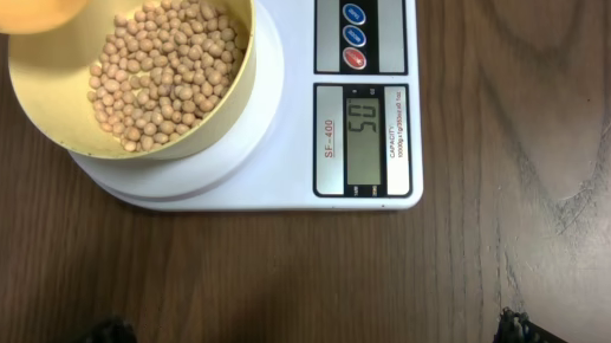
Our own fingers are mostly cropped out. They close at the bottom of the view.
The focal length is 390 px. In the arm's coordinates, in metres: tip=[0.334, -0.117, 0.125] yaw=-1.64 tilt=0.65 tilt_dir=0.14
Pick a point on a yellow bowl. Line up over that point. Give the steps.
Yellow bowl: at (51, 56)
Spot straight below the gripper: (347, 303)
Error right in the image ~ -0.145 m
Error up in the image ~ 0.122 m
Image right, in the arm's axes = (cos(yaw), sin(yaw)) = (cos(-1.64), sin(-1.64)) = (-0.069, -0.998)
Image up, in the arm's axes = (-sin(yaw), cos(yaw)) = (0.998, -0.069)
Move = error right * image right + error up * image up = -0.145 * (-0.069, -0.998) + 0.122 * (0.998, -0.069) = (0.132, 0.136) m
Goal = tip + move = (0.334, -0.117) + (0.132, 0.136) = (0.466, 0.019) m
Length of the move = sqrt(0.132**2 + 0.136**2) = 0.190 m
Already lined up (within 0.02 m)? 0.190 >= 0.02, so no
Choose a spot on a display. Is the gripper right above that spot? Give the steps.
Display: at (364, 125)
Spot straight below the gripper: (347, 303)
Error right in the image ~ 0.010 m
Error up in the image ~ 0.099 m
Image right, in the arm's axes = (cos(yaw), sin(yaw)) = (cos(-1.64), sin(-1.64)) = (-0.069, -0.998)
Image up, in the arm's axes = (-sin(yaw), cos(yaw)) = (0.998, -0.069)
Move = error right * image right + error up * image up = 0.010 * (-0.069, -0.998) + 0.099 * (0.998, -0.069) = (0.098, -0.017) m
Goal = tip + move = (0.334, -0.117) + (0.098, -0.017) = (0.432, -0.134) m
Length of the move = sqrt(0.098**2 + (-0.017)**2) = 0.099 m
Lined up (within 0.02 m)? 0.099 >= 0.02, so no
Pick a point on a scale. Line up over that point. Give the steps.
Scale: at (317, 150)
Spot straight below the gripper: (347, 303)
Error right in the image ~ -0.016 m
Error up in the image ~ 0.084 m
Image right, in the arm's axes = (cos(yaw), sin(yaw)) = (cos(-1.64), sin(-1.64)) = (-0.069, -0.998)
Image up, in the arm's axes = (-sin(yaw), cos(yaw)) = (0.998, -0.069)
Move = error right * image right + error up * image up = -0.016 * (-0.069, -0.998) + 0.084 * (0.998, -0.069) = (0.085, 0.010) m
Goal = tip + move = (0.334, -0.117) + (0.085, 0.010) = (0.419, -0.107) m
Length of the move = sqrt(0.085**2 + 0.010**2) = 0.086 m
Already lined up (within 0.02 m)? 0.086 >= 0.02, so no
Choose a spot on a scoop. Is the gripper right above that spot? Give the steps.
Scoop: at (7, 12)
Spot straight below the gripper: (347, 303)
Error right in the image ~ -0.121 m
Error up in the image ~ 0.112 m
Image right, in the arm's axes = (cos(yaw), sin(yaw)) = (cos(-1.64), sin(-1.64)) = (-0.069, -0.998)
Image up, in the arm's axes = (-sin(yaw), cos(yaw)) = (0.998, -0.069)
Move = error right * image right + error up * image up = -0.121 * (-0.069, -0.998) + 0.112 * (0.998, -0.069) = (0.120, 0.113) m
Goal = tip + move = (0.334, -0.117) + (0.120, 0.113) = (0.454, -0.004) m
Length of the move = sqrt(0.120**2 + 0.113**2) = 0.165 m
Lined up (within 0.02 m)? 0.165 >= 0.02, so no
